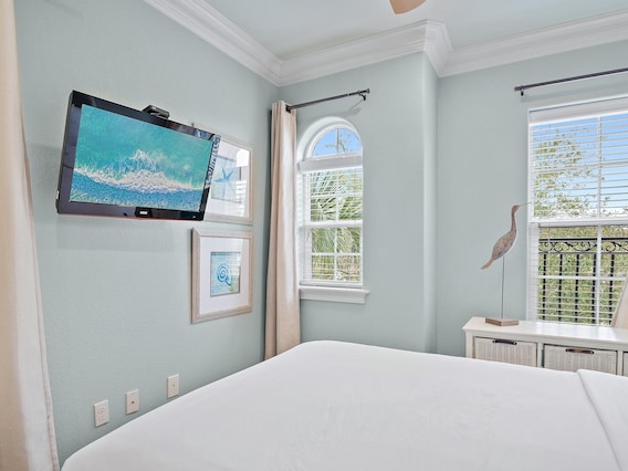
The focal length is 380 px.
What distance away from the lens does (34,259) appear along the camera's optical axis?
161 cm

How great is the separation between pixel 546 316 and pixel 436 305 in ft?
2.53

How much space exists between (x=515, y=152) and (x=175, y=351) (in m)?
2.73

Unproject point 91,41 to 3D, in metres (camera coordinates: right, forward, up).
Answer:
(-1.11, 1.94, 0.97)

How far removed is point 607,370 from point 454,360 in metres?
1.00

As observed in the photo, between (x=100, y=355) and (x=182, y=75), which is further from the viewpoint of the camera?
(x=182, y=75)

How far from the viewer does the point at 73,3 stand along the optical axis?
1.87 metres

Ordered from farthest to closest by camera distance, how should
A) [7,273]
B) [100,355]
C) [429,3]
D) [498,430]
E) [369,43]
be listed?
[369,43] → [429,3] → [100,355] → [7,273] → [498,430]

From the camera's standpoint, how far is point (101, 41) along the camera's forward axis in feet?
6.51

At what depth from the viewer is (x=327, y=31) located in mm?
2684

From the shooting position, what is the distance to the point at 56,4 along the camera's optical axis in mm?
1806

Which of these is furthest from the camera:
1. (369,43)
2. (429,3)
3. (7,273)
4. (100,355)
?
(369,43)

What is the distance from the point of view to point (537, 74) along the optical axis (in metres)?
2.71

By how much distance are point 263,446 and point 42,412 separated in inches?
43.0

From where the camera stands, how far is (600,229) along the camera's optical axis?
2.55 metres

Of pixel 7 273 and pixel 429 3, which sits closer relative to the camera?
pixel 7 273

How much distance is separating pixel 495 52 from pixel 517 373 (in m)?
2.33

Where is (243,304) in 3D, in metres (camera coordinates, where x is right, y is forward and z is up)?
(-0.53, 2.88, -0.52)

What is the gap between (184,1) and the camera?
232 cm

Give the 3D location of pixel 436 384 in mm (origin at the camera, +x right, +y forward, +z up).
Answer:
(485, 1494, -589)

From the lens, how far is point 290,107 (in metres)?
3.15

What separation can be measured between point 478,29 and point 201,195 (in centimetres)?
219

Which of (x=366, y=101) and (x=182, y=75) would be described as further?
(x=366, y=101)
